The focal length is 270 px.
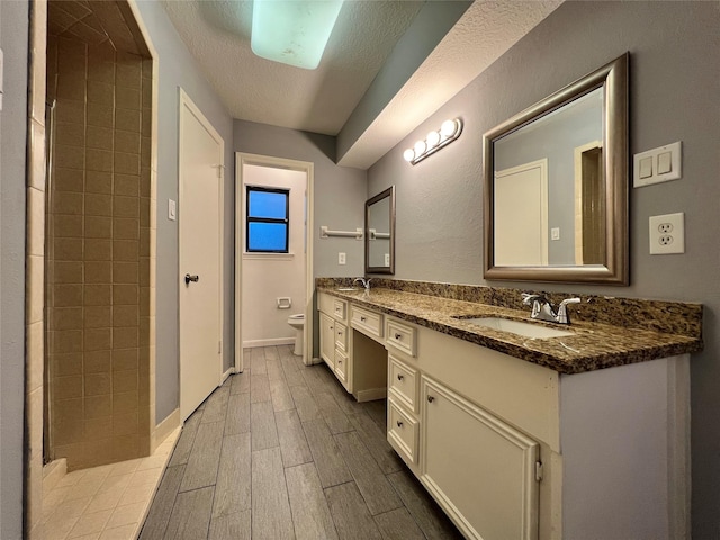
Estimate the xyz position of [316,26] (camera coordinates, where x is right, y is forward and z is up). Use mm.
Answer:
(-215, 1354, 1209)

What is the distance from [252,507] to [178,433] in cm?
75

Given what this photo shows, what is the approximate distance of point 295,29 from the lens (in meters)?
1.37

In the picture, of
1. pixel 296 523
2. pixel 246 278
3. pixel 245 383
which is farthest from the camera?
pixel 246 278

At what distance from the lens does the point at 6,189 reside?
1.73 feet

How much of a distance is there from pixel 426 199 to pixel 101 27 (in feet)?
6.08

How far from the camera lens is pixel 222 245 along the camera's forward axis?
88.0 inches

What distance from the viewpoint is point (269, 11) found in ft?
4.23

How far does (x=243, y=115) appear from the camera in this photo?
242 cm

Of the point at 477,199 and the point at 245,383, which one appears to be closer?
the point at 477,199

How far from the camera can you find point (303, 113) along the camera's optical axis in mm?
2379

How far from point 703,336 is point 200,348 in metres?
2.39

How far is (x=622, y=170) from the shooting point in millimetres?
891

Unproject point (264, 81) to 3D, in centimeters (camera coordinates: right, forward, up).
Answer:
(-69, 197, 136)

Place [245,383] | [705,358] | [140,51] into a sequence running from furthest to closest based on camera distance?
[245,383] → [140,51] → [705,358]

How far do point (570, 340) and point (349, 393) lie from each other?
162 cm

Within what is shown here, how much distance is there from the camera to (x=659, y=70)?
32.1 inches

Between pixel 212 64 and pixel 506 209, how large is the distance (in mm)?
2085

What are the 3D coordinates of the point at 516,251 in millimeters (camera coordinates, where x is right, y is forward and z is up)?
(742, 1289, 88)

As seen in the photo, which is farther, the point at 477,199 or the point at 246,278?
the point at 246,278

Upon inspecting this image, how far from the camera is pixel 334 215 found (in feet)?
9.07

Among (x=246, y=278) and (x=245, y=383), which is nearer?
(x=245, y=383)

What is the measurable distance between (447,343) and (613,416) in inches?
17.2
